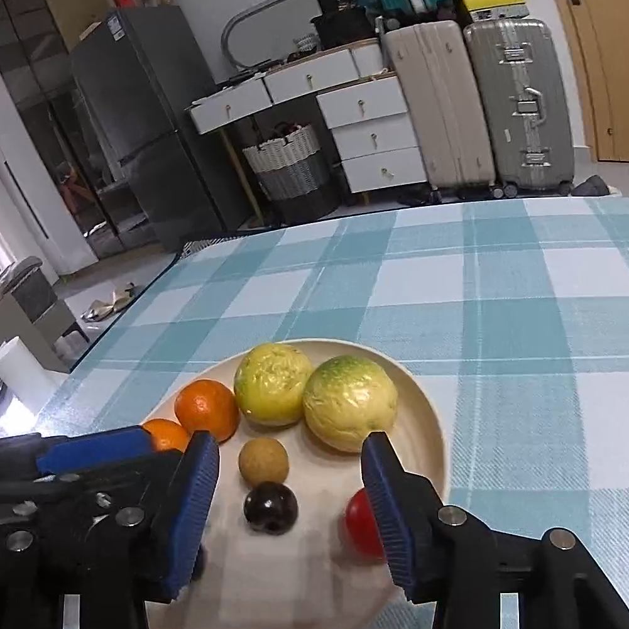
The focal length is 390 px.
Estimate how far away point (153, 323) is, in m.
0.446
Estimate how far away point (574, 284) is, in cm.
23.7
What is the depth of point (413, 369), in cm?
24.2
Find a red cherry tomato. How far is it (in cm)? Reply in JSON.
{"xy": [360, 524], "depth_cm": 14.7}
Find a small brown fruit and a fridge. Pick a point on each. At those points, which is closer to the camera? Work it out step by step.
Small brown fruit: pixel (264, 461), depth ≈ 19.5 cm
Fridge: pixel (140, 122), depth ≈ 177.6 cm
Compare the depths: 19.5 < 177.6
Closer to the camera: small brown fruit
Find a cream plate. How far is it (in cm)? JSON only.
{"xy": [429, 411], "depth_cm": 18.1}
